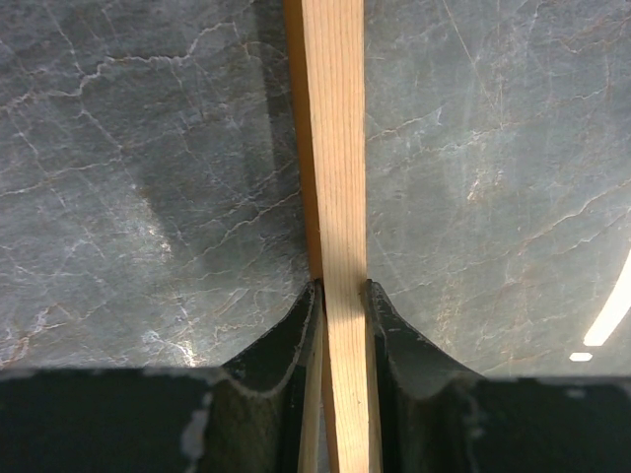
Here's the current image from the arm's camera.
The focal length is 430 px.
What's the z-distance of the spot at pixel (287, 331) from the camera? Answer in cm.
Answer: 9.9
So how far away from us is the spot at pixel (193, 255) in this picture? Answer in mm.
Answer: 143
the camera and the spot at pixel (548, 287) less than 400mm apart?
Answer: yes
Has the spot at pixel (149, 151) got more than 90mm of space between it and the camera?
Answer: yes
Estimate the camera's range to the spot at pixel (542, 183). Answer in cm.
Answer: 17.0
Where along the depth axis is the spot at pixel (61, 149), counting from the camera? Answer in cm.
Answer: 11.6
